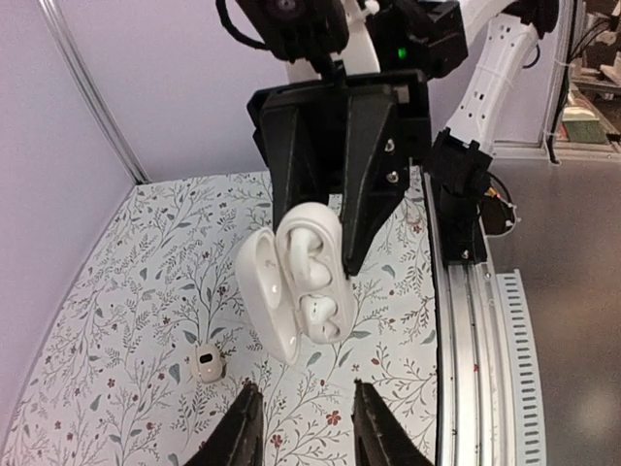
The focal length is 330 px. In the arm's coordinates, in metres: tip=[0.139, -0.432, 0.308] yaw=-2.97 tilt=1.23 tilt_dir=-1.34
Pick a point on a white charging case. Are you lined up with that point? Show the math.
White charging case: pixel (270, 293)
Going straight down, the gripper lands at: (356, 461)
Offset right in the picture: about -0.013 m
Offset up in the picture: about 0.036 m
Picture right, in the arm's axes = (cos(yaw), sin(yaw)) = (cos(-2.97), sin(-2.97)) = (-0.985, -0.171)
Picture up, in the arm's axes = (-sin(yaw), cos(yaw)) = (0.171, -0.985)
Move = offset right * picture right + offset up * picture up = -0.013 * (-0.985, -0.171) + 0.036 * (0.171, -0.985) = (0.019, -0.033) m
Target = tip + move = (0.139, -0.432) + (0.019, -0.033) = (0.158, -0.465) m
Length of the move = sqrt(0.019^2 + (-0.033)^2) = 0.038 m
Lined up (within 0.02 m)? 0.038 >= 0.02, so no
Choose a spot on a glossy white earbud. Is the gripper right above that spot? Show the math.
Glossy white earbud: pixel (311, 276)
Going straight down, the gripper lands at: (356, 461)
Offset right in the picture: about 0.002 m
Offset up in the picture: about 0.042 m
Picture right, in the arm's axes = (cos(yaw), sin(yaw)) = (cos(-2.97), sin(-2.97)) = (-0.985, -0.171)
Picture up, in the arm's axes = (-sin(yaw), cos(yaw)) = (0.171, -0.985)
Move = offset right * picture right + offset up * picture up = 0.002 * (-0.985, -0.171) + 0.042 * (0.171, -0.985) = (0.005, -0.042) m
Target = tip + move = (0.139, -0.432) + (0.005, -0.042) = (0.144, -0.474) m
Length of the move = sqrt(0.005^2 + (-0.042)^2) = 0.042 m
Lined up (within 0.02 m)? 0.042 >= 0.02, so no
